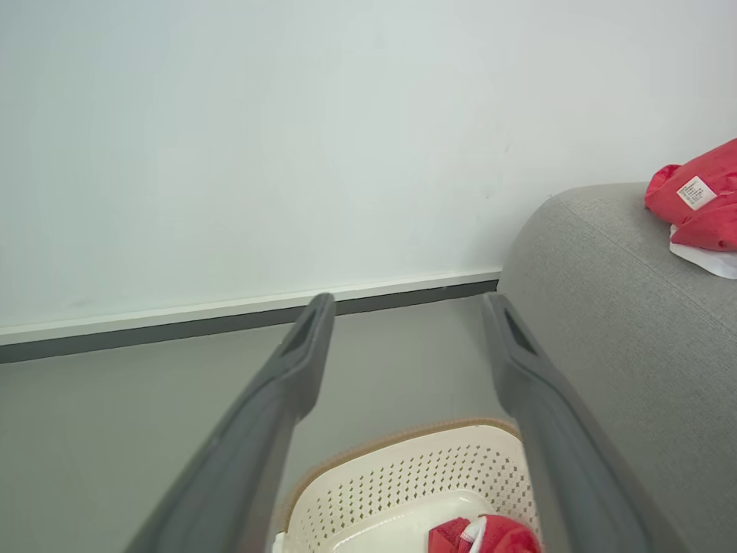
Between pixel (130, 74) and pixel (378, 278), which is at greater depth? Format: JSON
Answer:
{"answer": "pixel (378, 278)"}
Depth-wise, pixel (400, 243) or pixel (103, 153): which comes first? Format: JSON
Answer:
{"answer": "pixel (103, 153)"}
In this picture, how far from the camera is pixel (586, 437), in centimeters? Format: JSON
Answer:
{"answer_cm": 6.3}
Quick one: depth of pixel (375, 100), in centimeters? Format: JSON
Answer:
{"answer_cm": 52.0}
